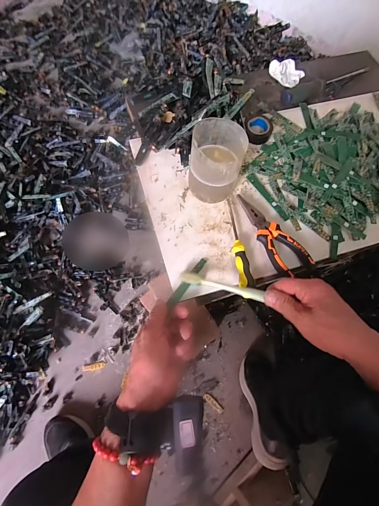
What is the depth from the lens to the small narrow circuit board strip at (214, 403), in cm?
74.6
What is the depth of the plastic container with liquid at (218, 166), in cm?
40.6
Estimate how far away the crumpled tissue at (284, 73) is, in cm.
56.6
